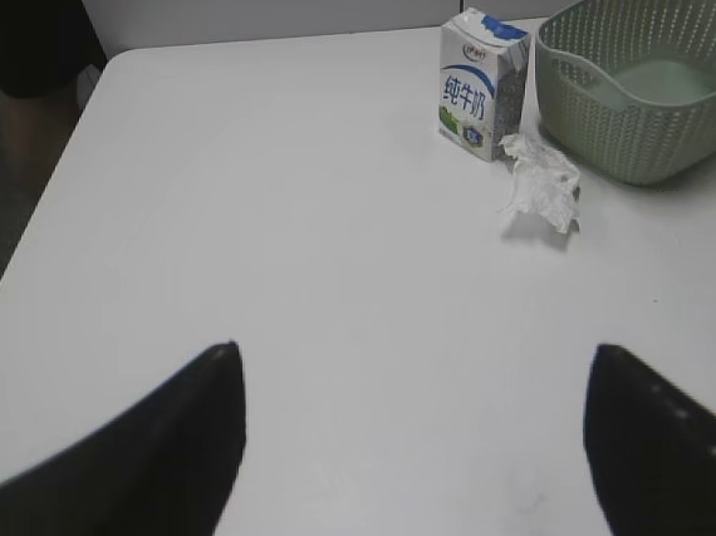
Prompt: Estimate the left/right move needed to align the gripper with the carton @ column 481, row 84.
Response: Right 6.1cm

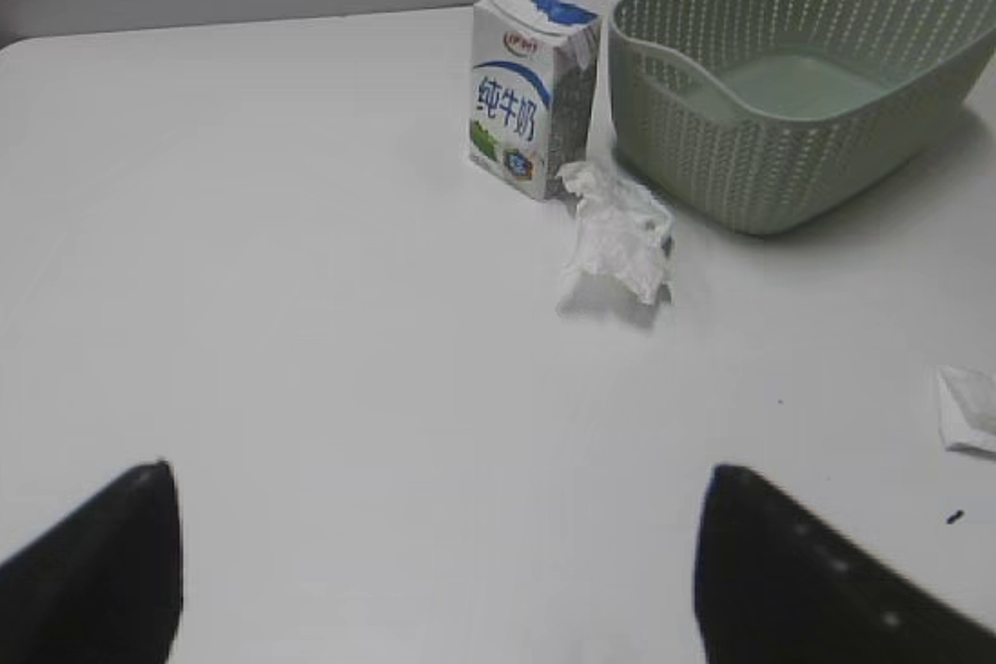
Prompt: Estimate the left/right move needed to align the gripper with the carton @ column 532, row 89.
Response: Right 6.0cm

